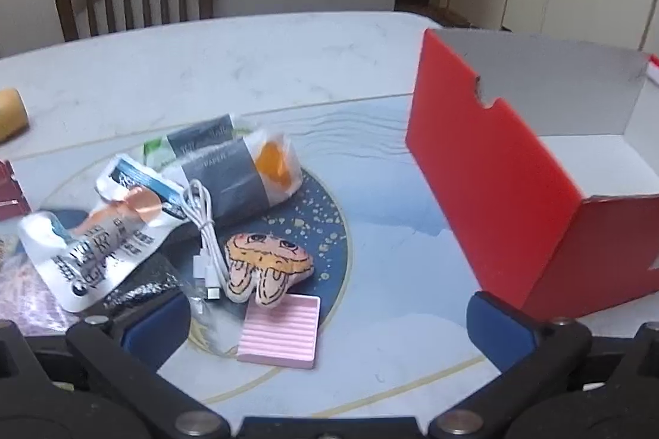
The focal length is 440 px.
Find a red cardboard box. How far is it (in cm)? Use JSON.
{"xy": [596, 130], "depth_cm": 42.5}
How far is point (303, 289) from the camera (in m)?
0.266
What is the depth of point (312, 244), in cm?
29.6
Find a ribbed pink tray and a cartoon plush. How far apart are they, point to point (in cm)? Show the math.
Ribbed pink tray: at (282, 334), depth ≈ 23.7 cm
Cartoon plush: at (266, 264), depth ≈ 24.4 cm
Difference across the image ≈ 4.0 cm
Depth difference = 24.4 − 23.7 = 0.7 cm
Straight-line distance = √(difference across the image² + depth difference²) = √(4.0² + 0.7²) = 4.1 cm
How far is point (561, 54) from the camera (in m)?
0.360
